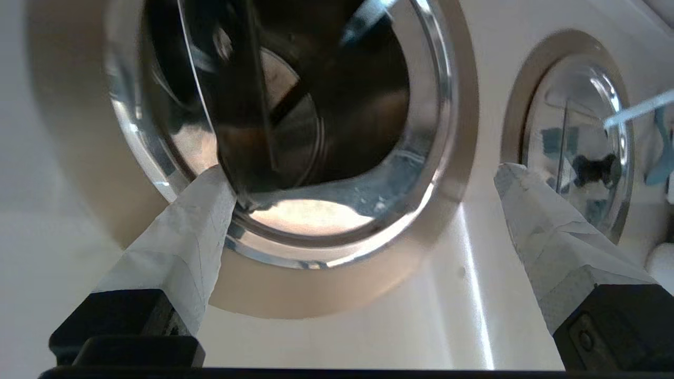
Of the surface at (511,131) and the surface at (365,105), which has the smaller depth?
surface at (365,105)

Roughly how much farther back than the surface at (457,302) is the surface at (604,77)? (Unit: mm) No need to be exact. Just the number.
116

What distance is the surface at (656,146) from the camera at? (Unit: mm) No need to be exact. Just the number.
534

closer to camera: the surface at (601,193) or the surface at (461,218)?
surface at (461,218)

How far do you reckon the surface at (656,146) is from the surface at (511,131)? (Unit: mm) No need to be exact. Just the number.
381

